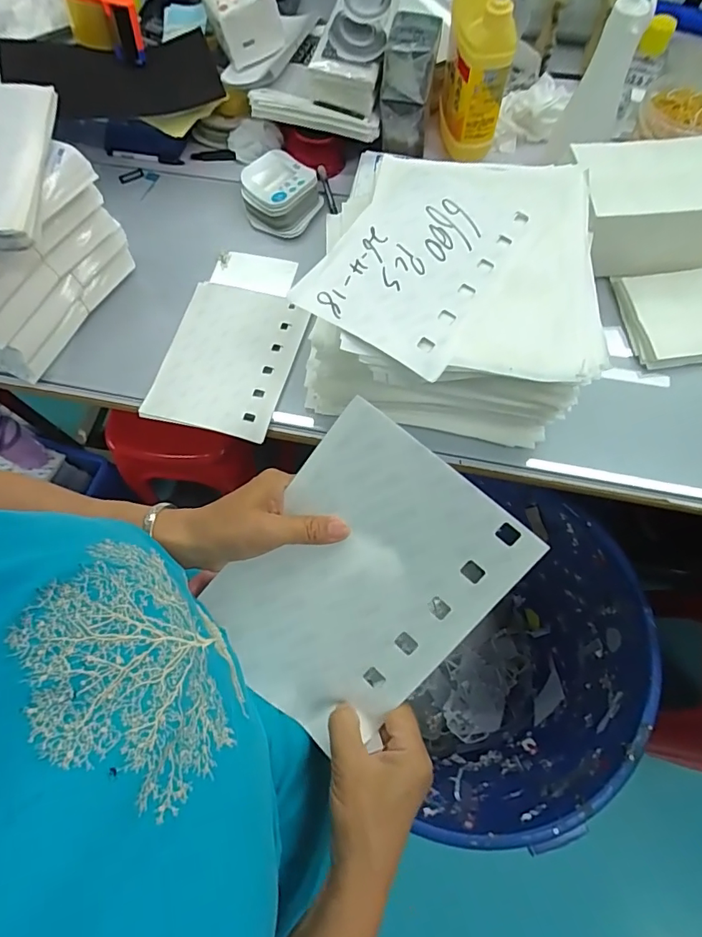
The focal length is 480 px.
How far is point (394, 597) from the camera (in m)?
0.35
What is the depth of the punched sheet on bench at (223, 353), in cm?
65.3
